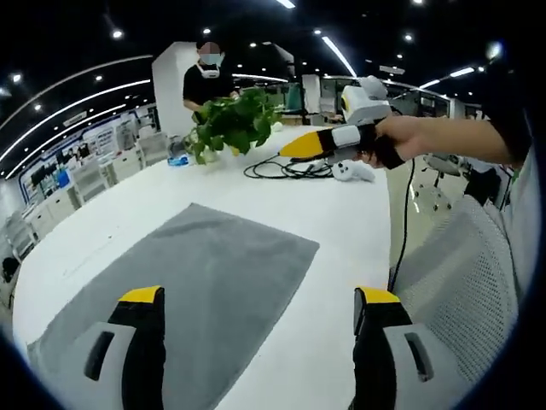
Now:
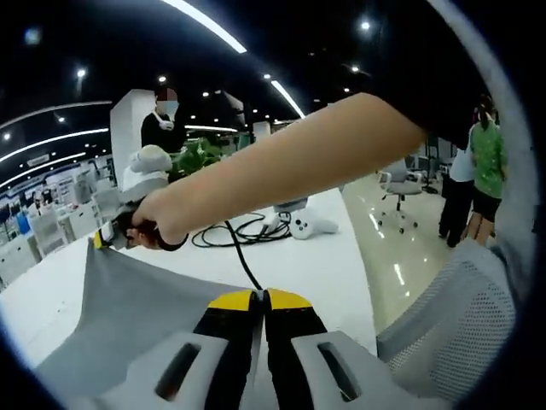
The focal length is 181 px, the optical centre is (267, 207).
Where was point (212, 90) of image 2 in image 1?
[260, 42]
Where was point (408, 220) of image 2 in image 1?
[443, 200]
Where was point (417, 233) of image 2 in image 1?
[450, 216]
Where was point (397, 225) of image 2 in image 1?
[433, 201]
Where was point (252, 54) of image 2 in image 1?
[302, 9]
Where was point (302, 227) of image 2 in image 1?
[343, 170]
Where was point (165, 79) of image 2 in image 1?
[209, 31]
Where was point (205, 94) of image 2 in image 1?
[252, 45]
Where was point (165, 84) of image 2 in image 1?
[209, 36]
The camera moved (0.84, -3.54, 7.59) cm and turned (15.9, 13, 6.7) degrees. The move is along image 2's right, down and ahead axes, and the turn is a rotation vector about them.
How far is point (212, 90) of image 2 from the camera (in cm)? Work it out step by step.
In image 1: (260, 42)
Lens distortion: too large to triangulate
Depth: about 350.9 cm
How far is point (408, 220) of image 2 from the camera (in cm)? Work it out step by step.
In image 1: (443, 200)
Lens distortion: too large to triangulate
Depth: about 216.5 cm
